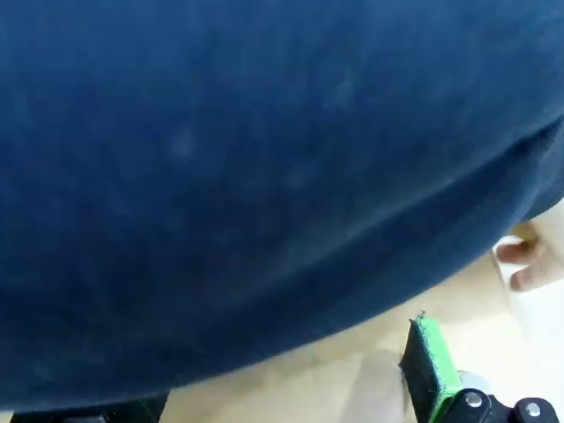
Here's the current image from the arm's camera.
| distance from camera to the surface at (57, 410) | 8.6 cm |
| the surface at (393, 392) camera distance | 16.2 cm |
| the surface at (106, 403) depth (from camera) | 9.0 cm |
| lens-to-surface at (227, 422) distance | 14.5 cm |
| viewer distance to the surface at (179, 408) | 14.4 cm |
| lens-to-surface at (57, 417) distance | 8.4 cm |
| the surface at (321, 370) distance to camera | 16.4 cm |
